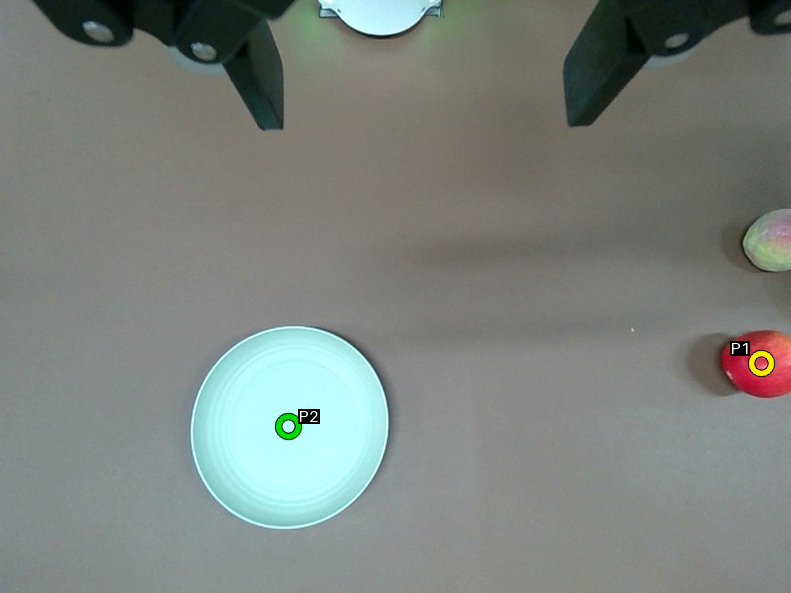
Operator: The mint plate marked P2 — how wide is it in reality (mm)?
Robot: 224
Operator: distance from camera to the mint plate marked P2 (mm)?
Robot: 554
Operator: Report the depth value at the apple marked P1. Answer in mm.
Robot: 531
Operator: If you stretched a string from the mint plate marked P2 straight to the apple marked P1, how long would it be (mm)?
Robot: 540
